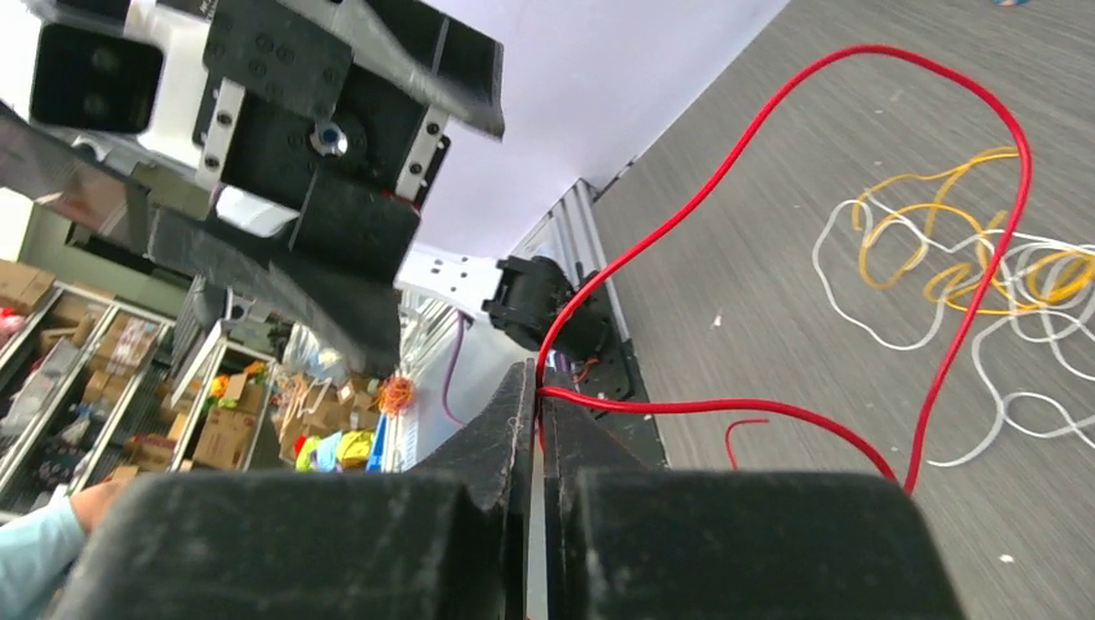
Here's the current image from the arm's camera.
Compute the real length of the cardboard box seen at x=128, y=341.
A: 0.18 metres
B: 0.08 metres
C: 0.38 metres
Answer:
C
